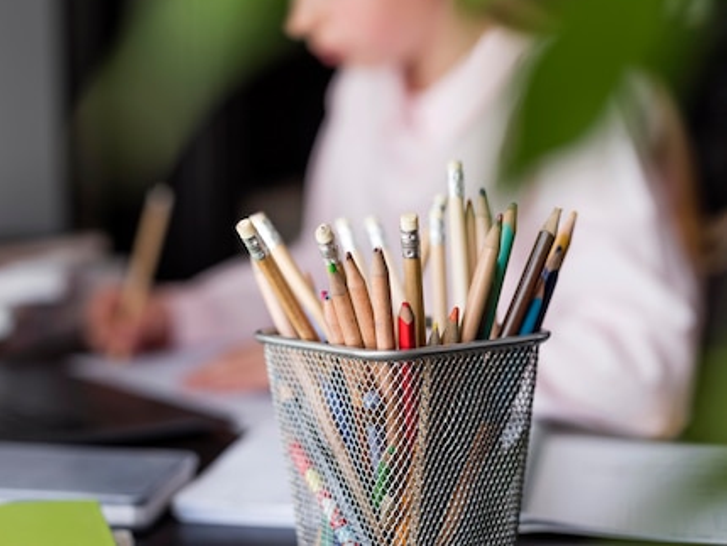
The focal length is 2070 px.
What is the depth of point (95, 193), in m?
2.008
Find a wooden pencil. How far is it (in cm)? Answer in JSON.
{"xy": [457, 235], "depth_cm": 93.3}
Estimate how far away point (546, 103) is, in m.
0.547
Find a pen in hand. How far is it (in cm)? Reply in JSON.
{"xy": [141, 269], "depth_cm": 158.4}
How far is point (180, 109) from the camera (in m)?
0.581
